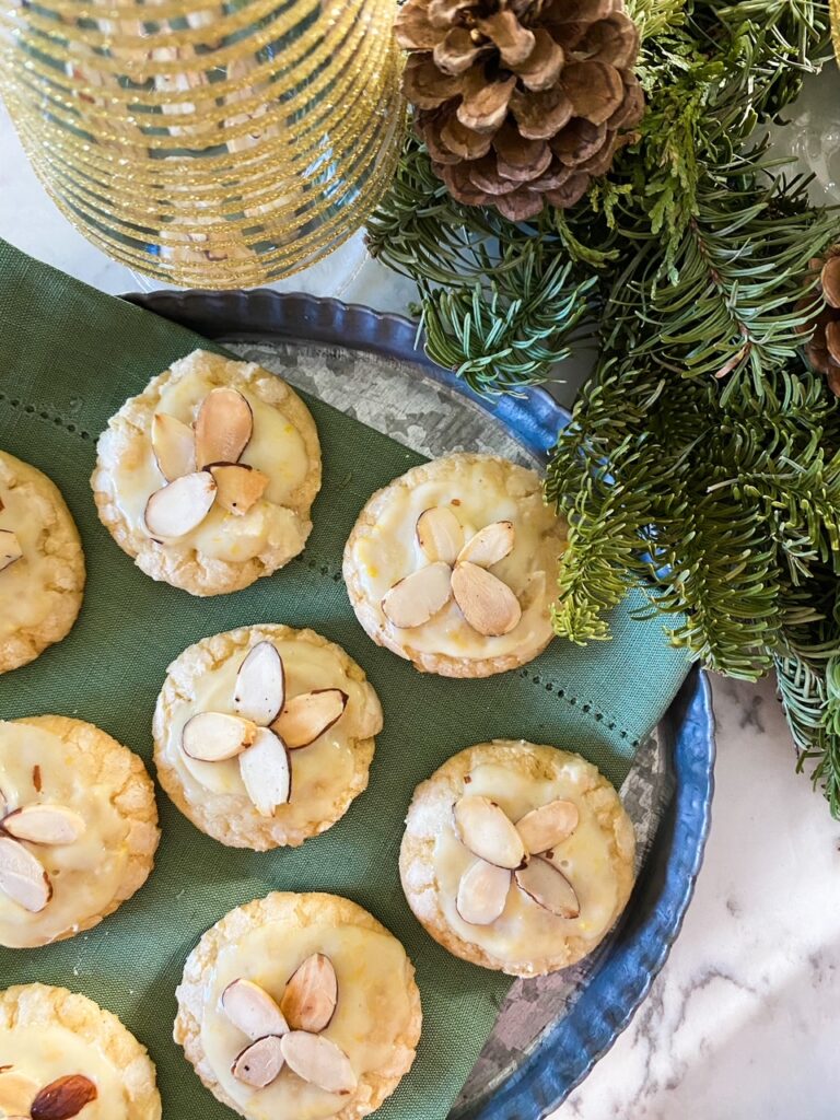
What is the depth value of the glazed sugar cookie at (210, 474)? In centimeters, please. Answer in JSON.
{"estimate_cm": 32.2}

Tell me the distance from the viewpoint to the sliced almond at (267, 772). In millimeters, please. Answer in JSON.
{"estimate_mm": 321}

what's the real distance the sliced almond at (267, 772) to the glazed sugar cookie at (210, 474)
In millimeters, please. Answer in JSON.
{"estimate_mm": 72}

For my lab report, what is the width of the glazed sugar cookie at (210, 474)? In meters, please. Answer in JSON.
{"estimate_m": 0.057}

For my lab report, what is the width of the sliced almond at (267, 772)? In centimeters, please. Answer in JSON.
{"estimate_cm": 1.2}

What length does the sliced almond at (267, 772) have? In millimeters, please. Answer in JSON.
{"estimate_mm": 21}

